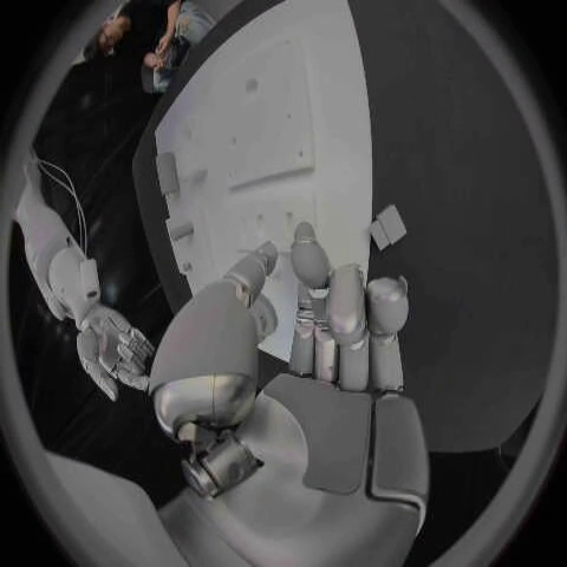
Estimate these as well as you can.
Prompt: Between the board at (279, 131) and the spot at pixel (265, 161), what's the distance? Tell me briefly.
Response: From the board at (279, 131) to the spot at pixel (265, 161) it is 2.9 centimeters.

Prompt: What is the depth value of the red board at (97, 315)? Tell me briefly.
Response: I don't see any red board in this image.

